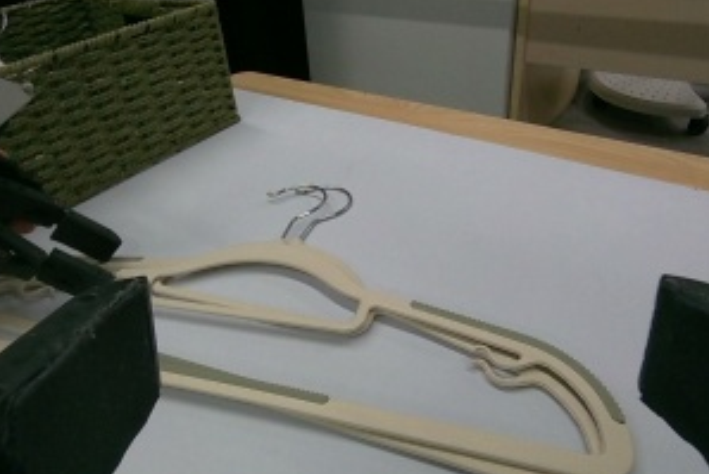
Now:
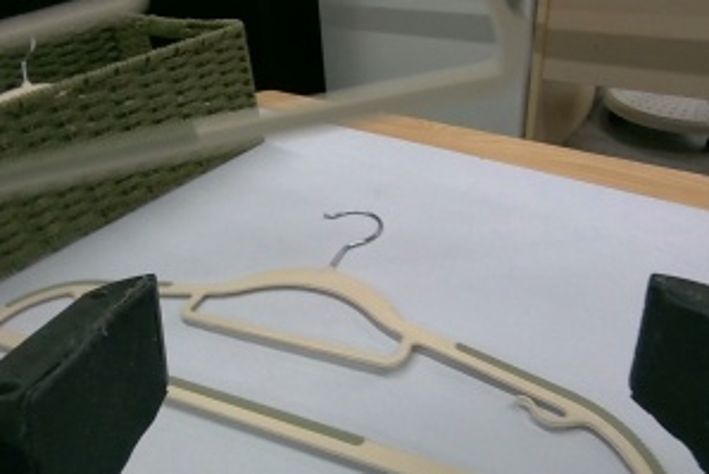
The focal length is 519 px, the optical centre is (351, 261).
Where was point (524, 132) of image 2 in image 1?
[508, 113]
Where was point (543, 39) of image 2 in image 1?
[526, 22]
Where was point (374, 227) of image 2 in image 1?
[344, 201]
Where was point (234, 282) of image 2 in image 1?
[204, 255]
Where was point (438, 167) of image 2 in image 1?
[410, 144]
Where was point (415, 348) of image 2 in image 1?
[374, 314]
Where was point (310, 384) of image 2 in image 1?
[274, 350]
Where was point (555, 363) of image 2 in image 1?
[511, 326]
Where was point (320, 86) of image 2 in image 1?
[303, 69]
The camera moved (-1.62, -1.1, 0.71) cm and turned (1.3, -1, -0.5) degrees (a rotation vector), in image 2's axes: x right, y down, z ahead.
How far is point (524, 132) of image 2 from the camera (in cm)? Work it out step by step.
Match in image 1: (508, 113)
Lens distortion: small
With the camera's turn undone = (508, 113) rotated by (-1.3, 1, 0.5) degrees = (518, 126)
Shift in x = 518 − 524 = -6 px, too small to triangulate
Estimated depth ≈ 153.9 cm
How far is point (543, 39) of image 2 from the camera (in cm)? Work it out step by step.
Match in image 1: (526, 22)
Lens distortion: small
With the camera's turn undone = (526, 22) rotated by (-1.3, 1, 0.5) degrees = (536, 36)
Shift in x = 536 − 543 = -7 px, too small to triangulate
Estimated depth ≈ 139.4 cm
